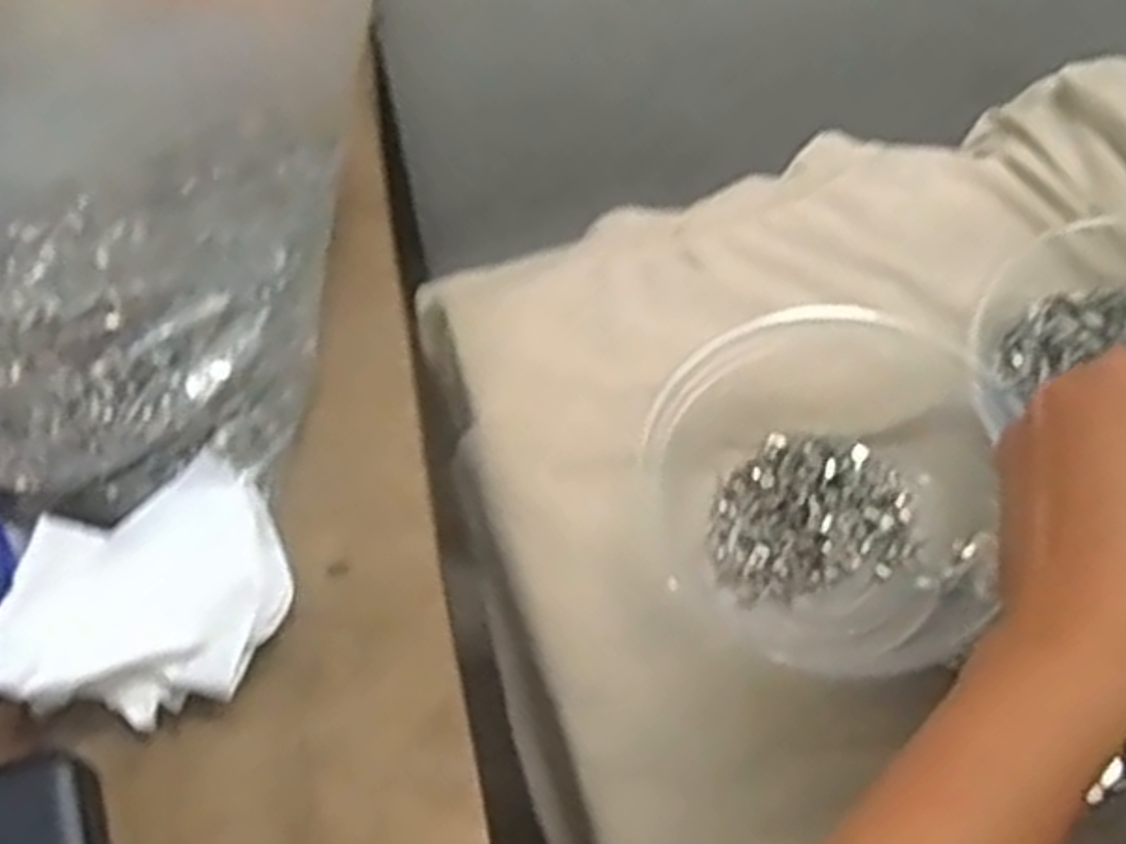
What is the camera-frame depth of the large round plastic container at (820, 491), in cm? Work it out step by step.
Edge pixels: (820, 304), (820, 677)
True size across the view ≈ 13.5 cm
Size in pixels = 677 - 304 = 373 px
Focal length ≈ 1270 px
Distance from the camera = focal length · true size / size in pixels = 1270 · 13.5 / 373 = 46.0 cm
